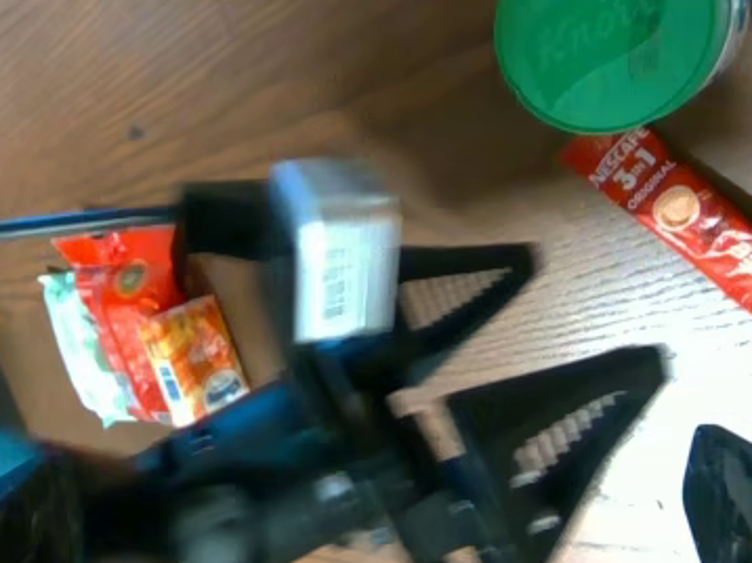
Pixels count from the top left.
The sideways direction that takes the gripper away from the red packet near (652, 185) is left.
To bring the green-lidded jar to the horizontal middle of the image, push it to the left.
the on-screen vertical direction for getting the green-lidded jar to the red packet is down
